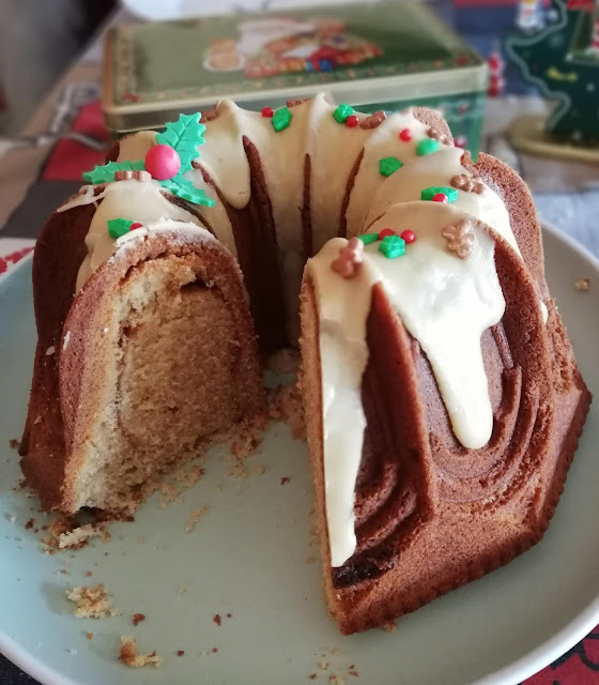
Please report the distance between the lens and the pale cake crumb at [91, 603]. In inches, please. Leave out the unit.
17.5
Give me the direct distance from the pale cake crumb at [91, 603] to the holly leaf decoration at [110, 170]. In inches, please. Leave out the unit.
7.1
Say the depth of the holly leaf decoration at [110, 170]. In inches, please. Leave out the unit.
19.2
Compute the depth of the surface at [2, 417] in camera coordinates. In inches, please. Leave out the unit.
20.5
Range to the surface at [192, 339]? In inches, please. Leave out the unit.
19.7
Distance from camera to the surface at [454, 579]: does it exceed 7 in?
Yes.
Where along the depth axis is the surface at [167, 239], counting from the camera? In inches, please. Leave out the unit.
18.3
